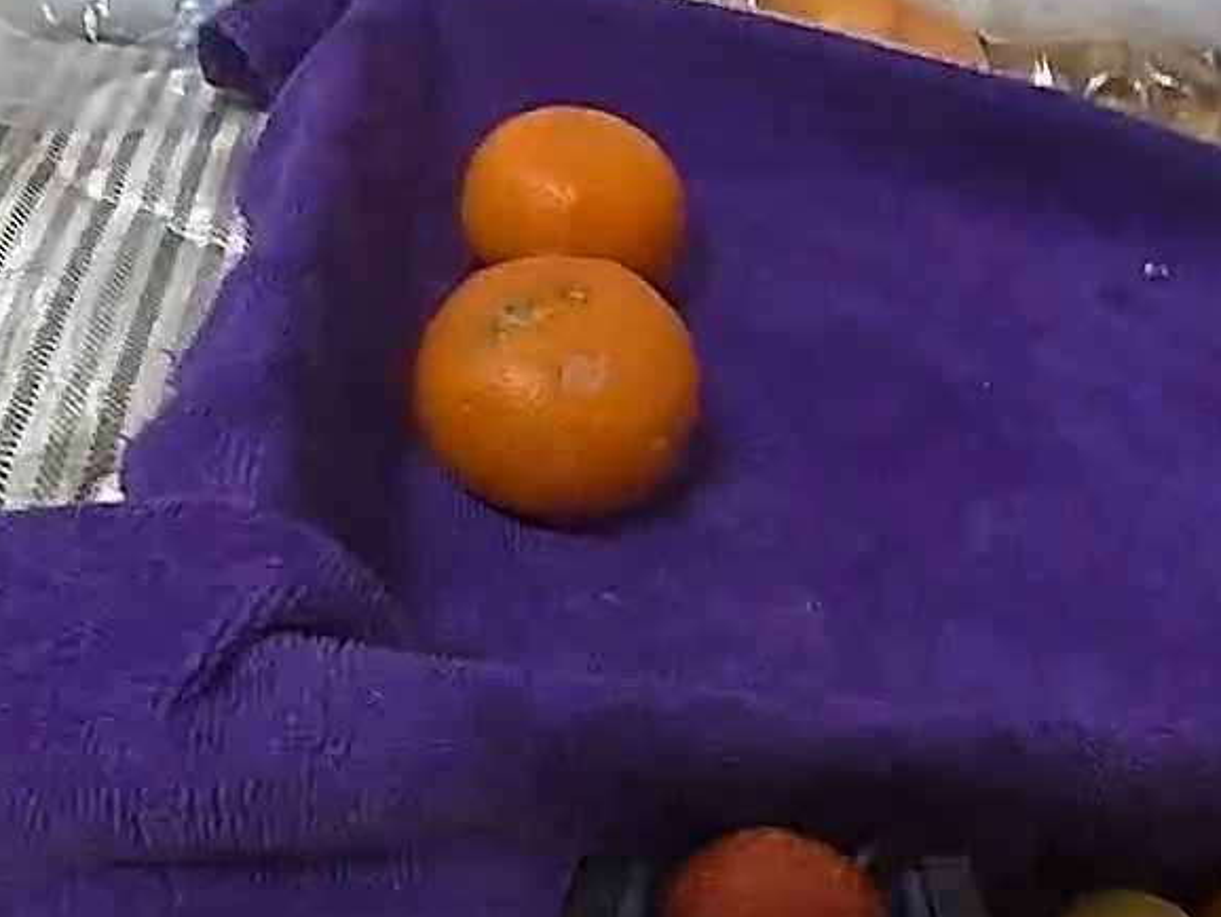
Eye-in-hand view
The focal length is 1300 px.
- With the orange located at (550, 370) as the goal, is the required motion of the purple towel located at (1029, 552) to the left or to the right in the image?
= left
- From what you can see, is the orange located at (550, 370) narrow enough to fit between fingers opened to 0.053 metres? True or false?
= True
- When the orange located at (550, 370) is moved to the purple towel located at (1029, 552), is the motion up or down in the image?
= down
